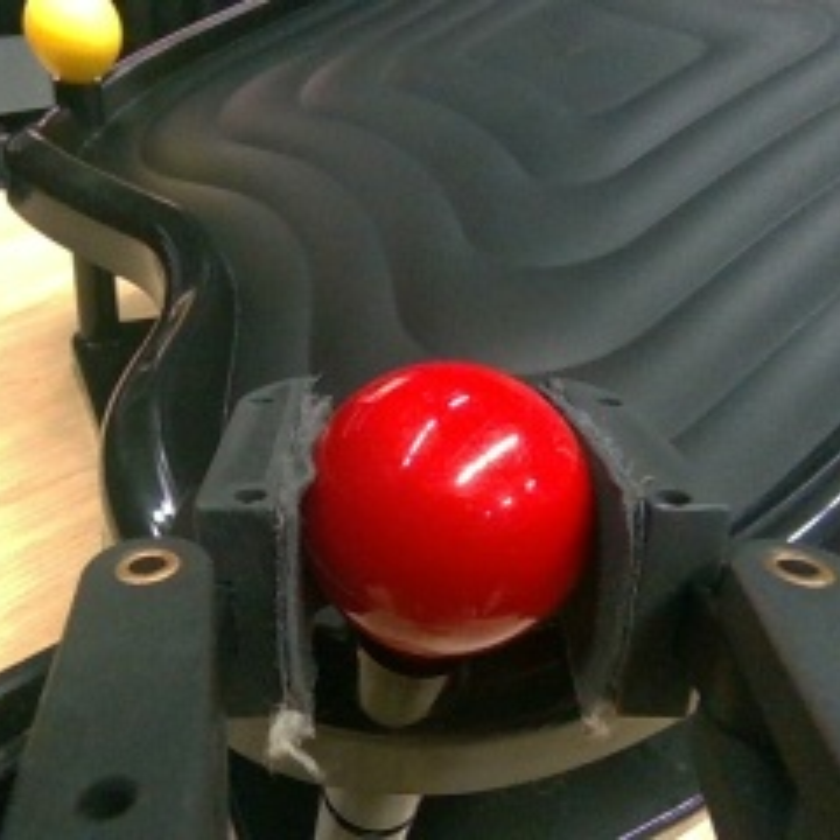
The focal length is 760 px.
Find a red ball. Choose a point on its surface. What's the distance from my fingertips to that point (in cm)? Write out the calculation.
Where the fingertips would meet: at (421, 471), depth: about 11.4 cm
Red ball: at (446, 498), depth: about 7.9 cm
Forward = object depth - fingertip depth = 7.9 - 11.4 = -3.5 cm
Right of the fingertips: about 0.0 cm
Down from the fingertips: about 0.1 cm
Straight-line distance = sqrt(forward^2 + right^2 + down^2) = sqrt((-3.5)^2 + 0.0^2 + 0.1^2) = 3.5 cm
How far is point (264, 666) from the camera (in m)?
0.079
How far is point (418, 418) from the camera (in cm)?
8.5
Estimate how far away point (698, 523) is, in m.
0.074
